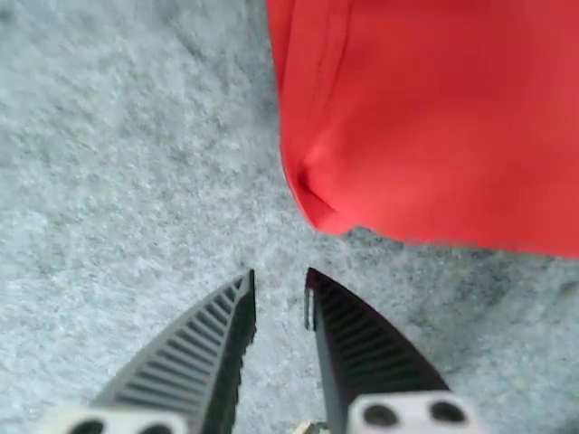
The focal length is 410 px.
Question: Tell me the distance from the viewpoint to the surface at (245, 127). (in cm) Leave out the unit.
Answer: 16.4

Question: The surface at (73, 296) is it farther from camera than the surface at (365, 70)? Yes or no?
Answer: Yes

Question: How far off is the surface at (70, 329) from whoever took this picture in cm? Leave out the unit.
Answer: 20.7

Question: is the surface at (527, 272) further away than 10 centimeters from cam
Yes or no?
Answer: Yes

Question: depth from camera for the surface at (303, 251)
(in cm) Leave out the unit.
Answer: 19.1

